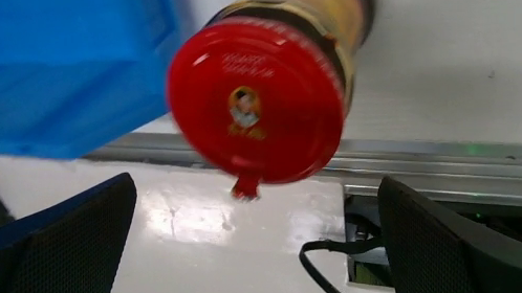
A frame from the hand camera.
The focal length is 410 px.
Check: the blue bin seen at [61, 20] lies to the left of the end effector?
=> yes
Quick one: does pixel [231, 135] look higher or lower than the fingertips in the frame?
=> higher
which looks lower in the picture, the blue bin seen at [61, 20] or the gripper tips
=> the gripper tips
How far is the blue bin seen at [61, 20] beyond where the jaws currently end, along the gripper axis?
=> about 18.3 cm
